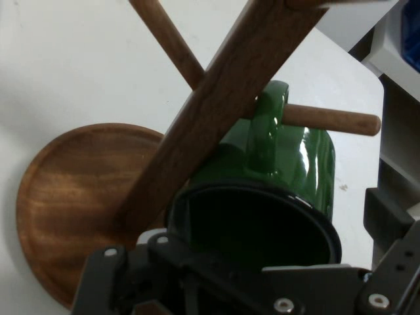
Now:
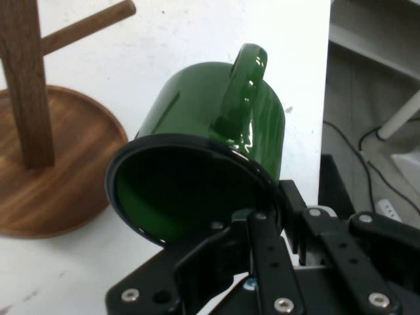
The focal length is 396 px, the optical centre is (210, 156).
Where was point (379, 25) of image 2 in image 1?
[391, 130]
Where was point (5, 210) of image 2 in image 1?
[25, 225]
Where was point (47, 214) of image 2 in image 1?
[75, 243]
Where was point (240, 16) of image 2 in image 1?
[302, 79]
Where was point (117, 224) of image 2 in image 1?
hidden
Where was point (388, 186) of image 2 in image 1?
hidden
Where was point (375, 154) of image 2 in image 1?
hidden
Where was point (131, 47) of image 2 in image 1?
hidden
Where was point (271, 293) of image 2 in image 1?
on the gripper
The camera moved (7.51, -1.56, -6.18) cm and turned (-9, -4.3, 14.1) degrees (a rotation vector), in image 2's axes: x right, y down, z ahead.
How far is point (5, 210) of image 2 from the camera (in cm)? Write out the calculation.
Match in image 1: (25, 225)
Lens distortion: small
Without the rotation = (25, 225) rotated by (9, 4.3, -14.1) degrees = (77, 199)
Parallax in x = 77 − 5 = 72 px
Pixels from centre = 77 − 210 = -133 px
Depth = (focal length × move right − pixels from centre × move ahead) / parallax = (396 × 7.51 − (-133) × (-6.18)) / 72 = (2973.96 − 821.94) / 72 = 2152.02 / 72 = 29.9 cm
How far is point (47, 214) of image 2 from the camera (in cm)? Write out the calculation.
Match in image 1: (75, 243)
Lens distortion: small
Without the rotation = (75, 243) rotated by (9, 4.3, -14.1) degrees = (127, 204)
Parallax in x = 127 − 47 = 80 px
Pixels from centre = 127 − 210 = -83 px
Depth = (focal length × move right − pixels from centre × move ahead) / parallax = (396 × 7.51 − (-83) × (-6.18)) / 80 = (2973.96 − 512.94) / 80 = 2461.02 / 80 = 30.8 cm
